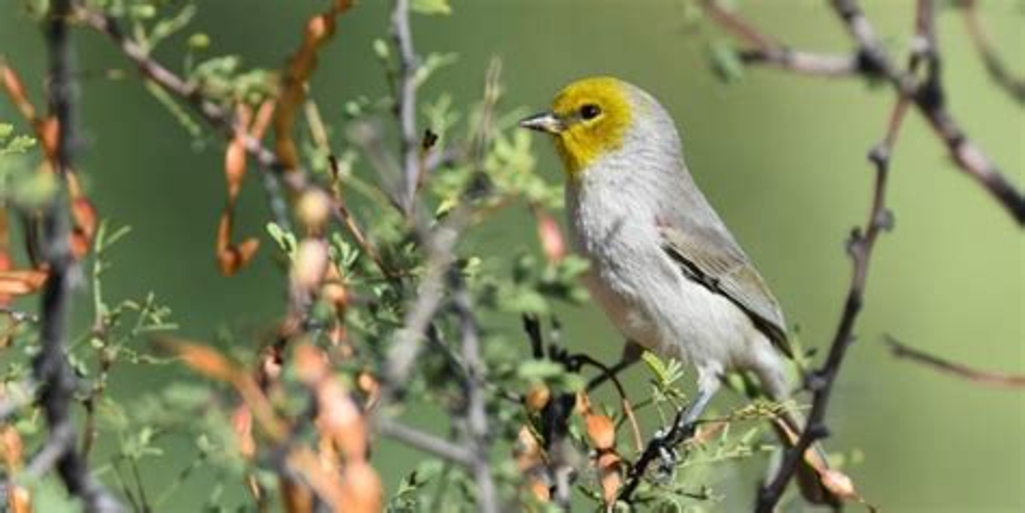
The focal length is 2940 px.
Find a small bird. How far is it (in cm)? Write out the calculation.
Position in the image: (662, 247)
Edges: (567, 87), (818, 498)
Span in the image = sqrt((818 - 567)**2 + (498 - 87)**2) = 482 px
Actual span ~ 9.8 cm
Distance from the camera = focal length * actual span / span in the image = 2940 * 9.8 / 482 = 59.8 cm
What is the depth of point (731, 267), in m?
0.605
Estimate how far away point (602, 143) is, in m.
0.599
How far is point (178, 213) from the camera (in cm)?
75.2
